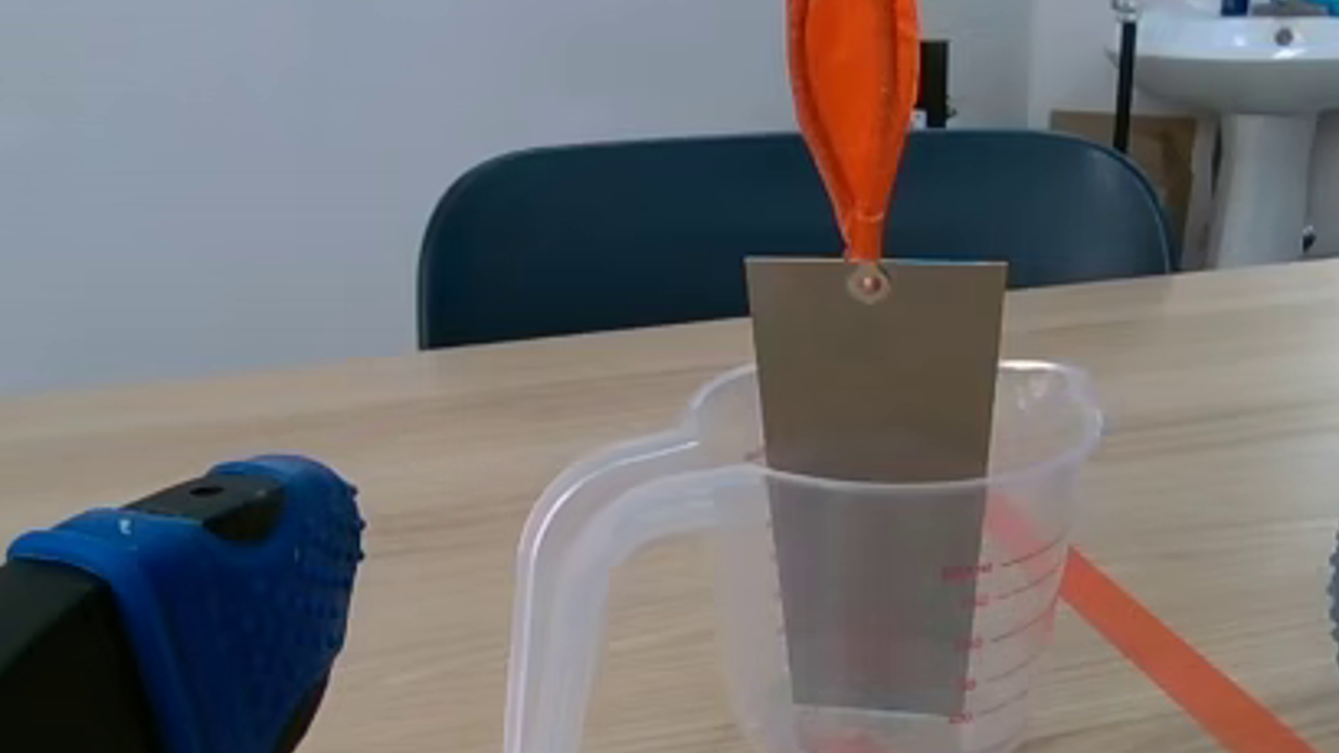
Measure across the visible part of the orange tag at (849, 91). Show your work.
Actual size ≈ 1.8 cm
Edge pixels: (793, 91), (915, 91)
Size in pixels = 915 - 793 = 122 px
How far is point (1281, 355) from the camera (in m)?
0.601
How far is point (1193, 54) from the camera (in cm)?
227.3
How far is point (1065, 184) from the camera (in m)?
0.766
